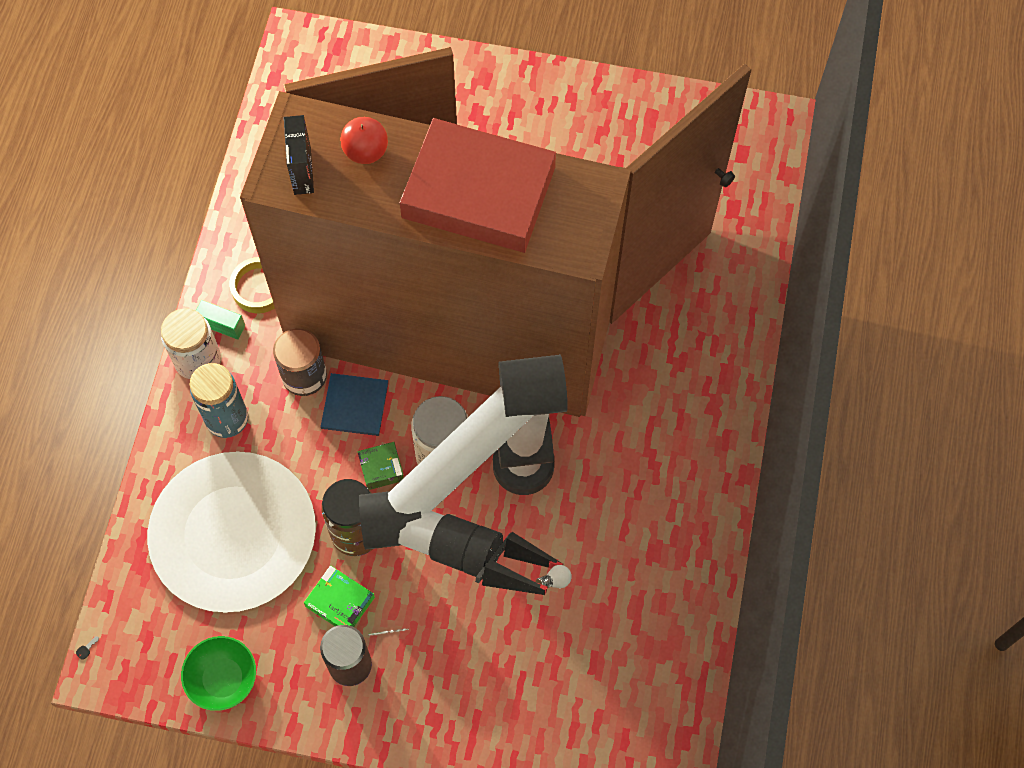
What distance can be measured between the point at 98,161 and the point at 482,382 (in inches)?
61.65

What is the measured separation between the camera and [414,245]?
6.929 ft

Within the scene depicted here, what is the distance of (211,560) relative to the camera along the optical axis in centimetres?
242.4

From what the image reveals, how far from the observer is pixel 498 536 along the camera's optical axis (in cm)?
206.4

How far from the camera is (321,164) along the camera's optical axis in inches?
84.31

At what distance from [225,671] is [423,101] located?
908mm

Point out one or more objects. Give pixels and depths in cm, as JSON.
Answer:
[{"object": "jar", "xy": [189, 341], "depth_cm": 244.3}, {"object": "plate", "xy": [231, 532], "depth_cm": 244.2}]

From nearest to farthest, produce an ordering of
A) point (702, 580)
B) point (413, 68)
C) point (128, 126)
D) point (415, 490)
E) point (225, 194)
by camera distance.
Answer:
point (415, 490), point (413, 68), point (702, 580), point (225, 194), point (128, 126)

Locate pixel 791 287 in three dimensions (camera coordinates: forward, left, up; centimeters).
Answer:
(254.7, -45.8, 15.8)

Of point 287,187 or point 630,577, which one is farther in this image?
point 630,577

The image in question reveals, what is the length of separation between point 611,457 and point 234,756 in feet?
3.719

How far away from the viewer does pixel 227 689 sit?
2.345 metres

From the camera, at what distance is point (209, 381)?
7.810 ft

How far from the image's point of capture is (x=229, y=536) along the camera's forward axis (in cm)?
243.9

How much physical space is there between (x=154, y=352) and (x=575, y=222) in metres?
1.619

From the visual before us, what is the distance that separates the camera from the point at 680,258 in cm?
262.1

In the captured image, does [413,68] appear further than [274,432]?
No

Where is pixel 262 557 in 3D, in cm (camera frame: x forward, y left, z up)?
(242.6, 38.9, -27.1)
